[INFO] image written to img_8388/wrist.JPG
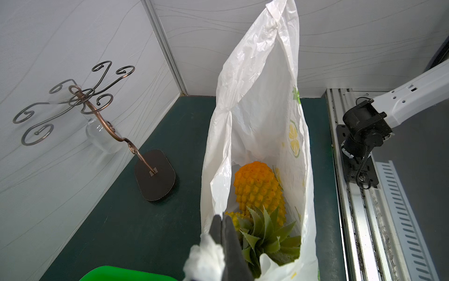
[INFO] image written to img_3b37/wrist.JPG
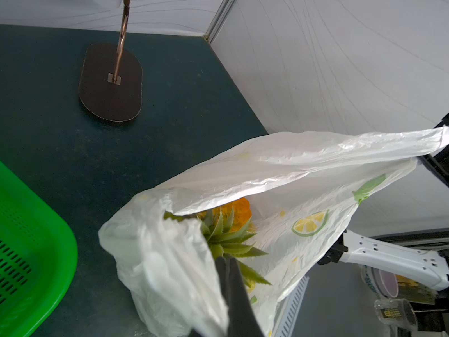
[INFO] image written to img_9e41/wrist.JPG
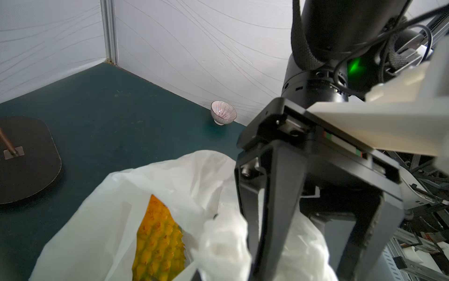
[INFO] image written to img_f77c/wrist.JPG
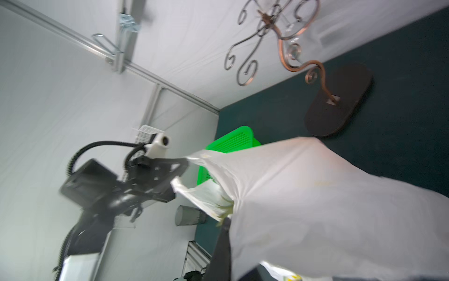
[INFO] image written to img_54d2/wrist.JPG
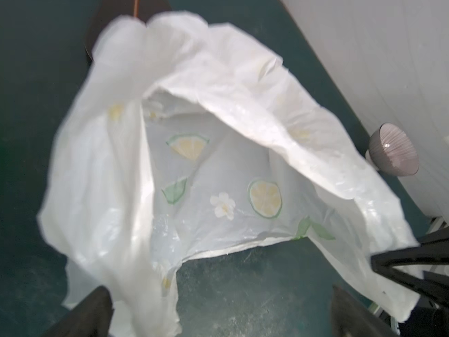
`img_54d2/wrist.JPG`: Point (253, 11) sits fifty-five centimetres from the camera.
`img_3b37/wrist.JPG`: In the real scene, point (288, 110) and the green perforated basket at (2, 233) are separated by seventy-seven centimetres, point to point.
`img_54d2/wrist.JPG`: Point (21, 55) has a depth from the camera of thirty centimetres.
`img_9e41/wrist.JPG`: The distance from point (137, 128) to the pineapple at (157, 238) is thirty-five centimetres.
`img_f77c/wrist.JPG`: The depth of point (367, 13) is forty centimetres.
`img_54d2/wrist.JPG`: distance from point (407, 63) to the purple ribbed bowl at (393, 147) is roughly seventeen centimetres
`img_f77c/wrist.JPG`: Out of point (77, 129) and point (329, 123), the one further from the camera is point (77, 129).
